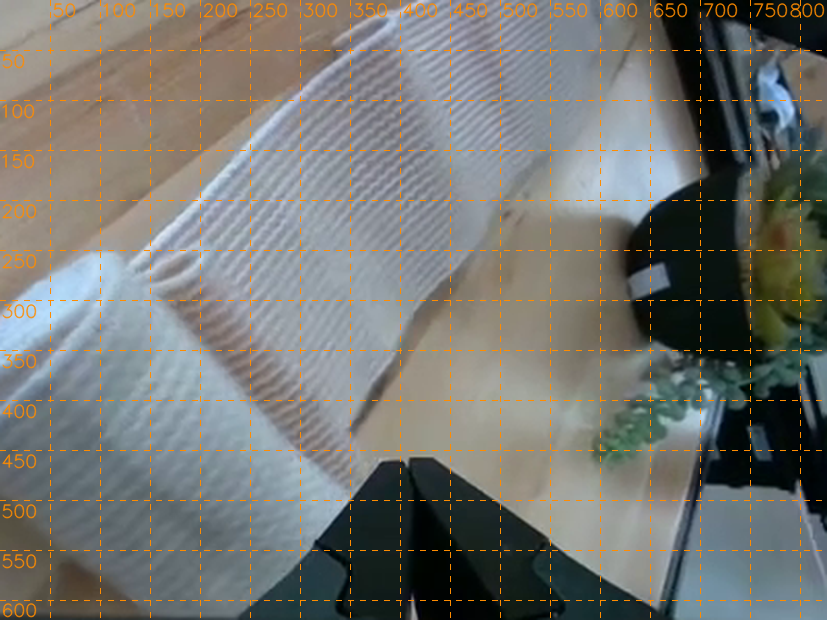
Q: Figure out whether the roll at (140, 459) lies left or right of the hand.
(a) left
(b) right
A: (a)
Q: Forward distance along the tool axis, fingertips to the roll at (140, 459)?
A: 0.9 cm
